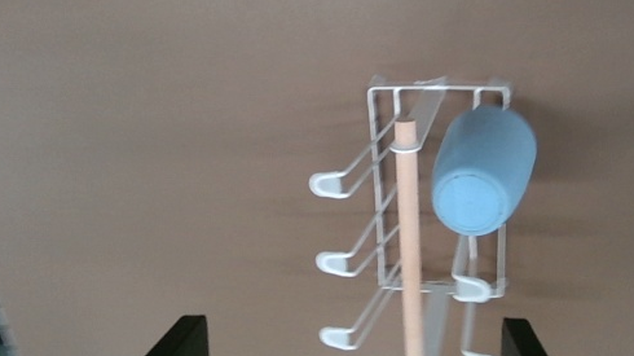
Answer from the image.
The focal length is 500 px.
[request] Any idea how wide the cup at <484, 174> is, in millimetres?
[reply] 69 millimetres.
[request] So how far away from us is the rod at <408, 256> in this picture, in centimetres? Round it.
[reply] 35 centimetres.
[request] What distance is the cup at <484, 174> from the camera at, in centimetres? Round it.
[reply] 33 centimetres.
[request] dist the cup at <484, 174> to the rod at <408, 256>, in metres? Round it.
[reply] 0.08 metres.
